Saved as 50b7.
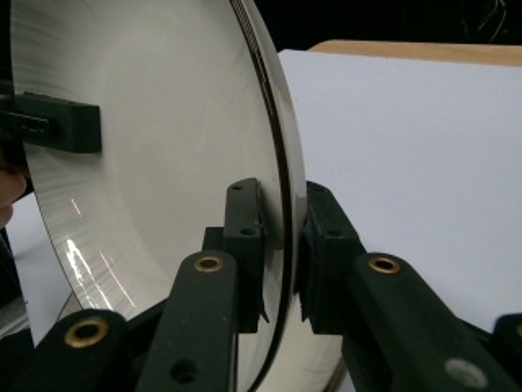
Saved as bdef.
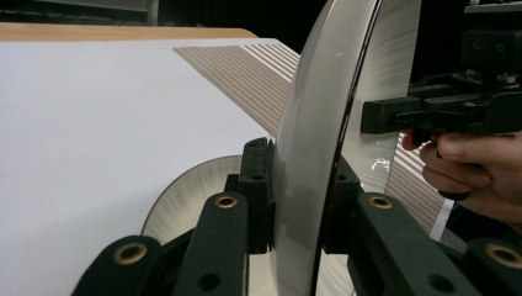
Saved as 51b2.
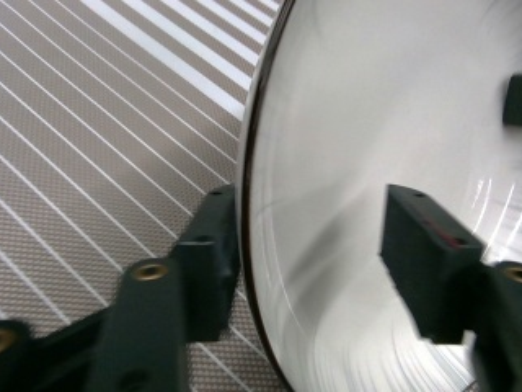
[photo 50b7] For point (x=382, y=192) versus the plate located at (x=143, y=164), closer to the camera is the plate located at (x=143, y=164).
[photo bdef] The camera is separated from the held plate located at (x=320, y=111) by 6.7 centimeters.
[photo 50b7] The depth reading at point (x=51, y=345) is 5.1 centimeters.
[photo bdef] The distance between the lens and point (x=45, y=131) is 24.1 centimeters.
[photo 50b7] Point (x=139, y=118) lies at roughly 16.2 centimeters from the camera.
